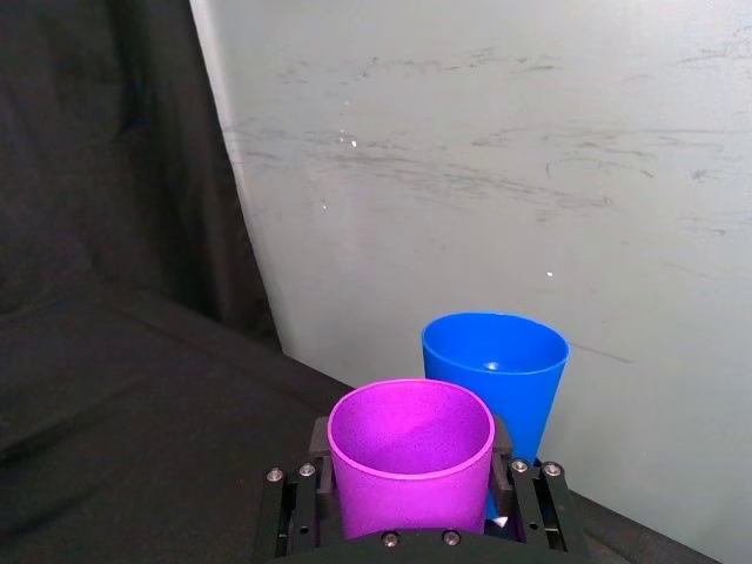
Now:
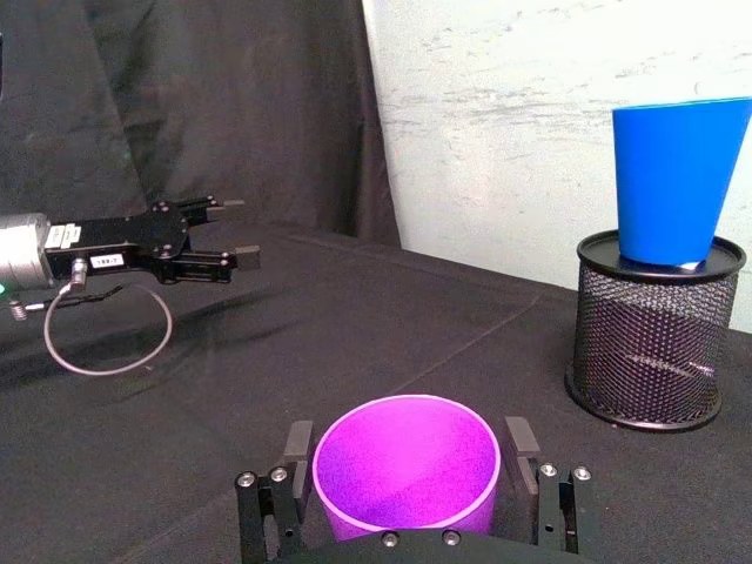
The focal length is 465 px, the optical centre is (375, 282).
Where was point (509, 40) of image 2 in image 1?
[366, 86]
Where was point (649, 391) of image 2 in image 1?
out of view
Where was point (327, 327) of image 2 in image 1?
[127, 502]
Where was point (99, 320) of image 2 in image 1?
out of view
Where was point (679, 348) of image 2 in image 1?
out of view
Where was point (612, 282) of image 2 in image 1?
out of view
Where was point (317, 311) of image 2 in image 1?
[123, 469]
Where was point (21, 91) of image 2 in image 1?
out of view
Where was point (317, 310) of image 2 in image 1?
[123, 466]
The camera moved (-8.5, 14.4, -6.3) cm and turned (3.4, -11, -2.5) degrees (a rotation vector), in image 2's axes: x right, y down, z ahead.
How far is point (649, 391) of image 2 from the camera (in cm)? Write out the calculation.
Match in image 1: out of view, so can't triangulate
Estimated depth ≈ 26.0 cm
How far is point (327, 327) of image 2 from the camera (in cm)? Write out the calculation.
Match in image 1: (127, 502)
Lens distortion: small
Corrected for the turn = (127, 502) rotated by (-3.4, 11, 2.5) degrees = (218, 509)
Disparity in y = 509 - 327 = 182 px
Pixels from centre = 509 - 282 = 227 px
Depth = (focal length * move down - pixels from centre * move ahead) / disparity = (465 * 14.4 - 227 * (-6.3)) / 182 = (6696 - (-1430.1)) / 182 = 8126.1 / 182 = 44.6 cm
